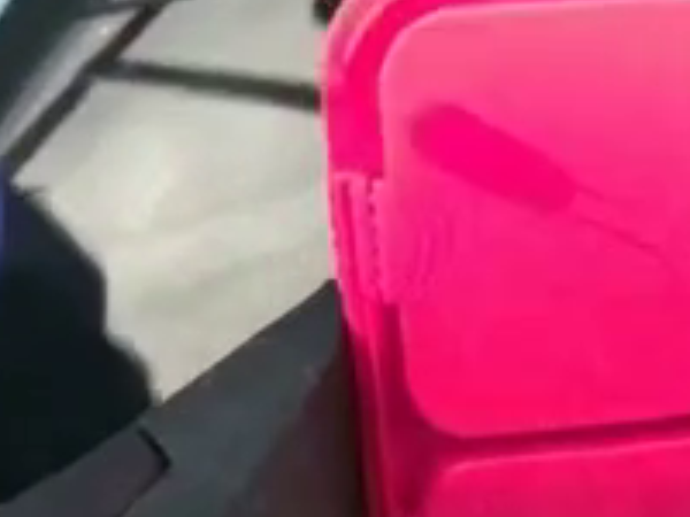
**Guess how far the red lid at (619, 311) is from the lens.
A: 9 centimeters
B: 35 centimeters
C: 4 centimeters
D: 18 centimeters**
A

**how about the spot at (39, 118), is it farther than 400 centimeters from the camera
A: Yes
B: No**
B

**Estimate depth: the spot at (505, 332).
A: 2 centimeters
B: 5 centimeters
C: 9 centimeters
D: 3 centimeters**
C

**Roughly how much farther back than the spot at (360, 125) is the spot at (267, 39)?
A: 224 centimeters
B: 75 centimeters
C: 108 centimeters
D: 156 centimeters**
A

**Distance of the spot at (477, 43) from the lens?
A: 12 centimeters
B: 8 centimeters
C: 16 centimeters
D: 23 centimeters**
B

